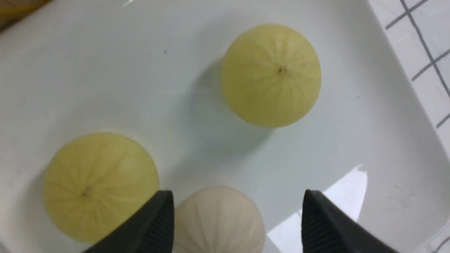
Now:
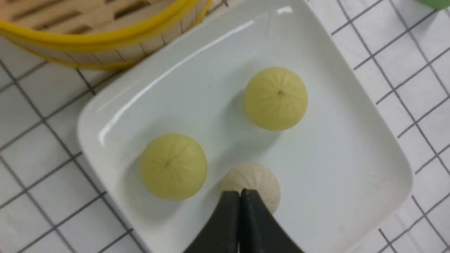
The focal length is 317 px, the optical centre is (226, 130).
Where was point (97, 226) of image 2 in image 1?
out of view
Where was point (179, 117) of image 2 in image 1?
[113, 103]
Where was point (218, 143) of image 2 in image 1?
[179, 143]
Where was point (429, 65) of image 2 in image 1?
out of view
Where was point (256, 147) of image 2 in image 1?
[237, 147]
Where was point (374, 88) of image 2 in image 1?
[410, 58]
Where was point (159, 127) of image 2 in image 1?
[79, 120]
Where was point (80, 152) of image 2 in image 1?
out of view
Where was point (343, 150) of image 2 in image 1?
[361, 150]
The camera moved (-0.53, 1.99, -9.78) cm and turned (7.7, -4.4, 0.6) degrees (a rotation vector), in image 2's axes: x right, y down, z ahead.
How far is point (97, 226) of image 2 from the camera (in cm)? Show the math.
Same point in image 1: out of view, so can't triangulate
Estimated depth ~ 26.1 cm
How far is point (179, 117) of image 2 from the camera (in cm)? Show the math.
Same point in image 1: (113, 103)
Lens distortion: small
Corrected for the turn = (113, 103) rotated by (-7.7, 4.4, -0.6) degrees = (140, 147)
Parallax in x = 140 - 179 = -39 px
Pixels from centre = 140 - 226 = -86 px
Depth = (focal length * move right - pixels from centre * move ahead) / parallax = (317 * (-0.53) - (-86) * (-9.78)) / (-39) = (-168.01 - 841.08) / (-39) = -1009.09 / (-39) = 25.9 cm
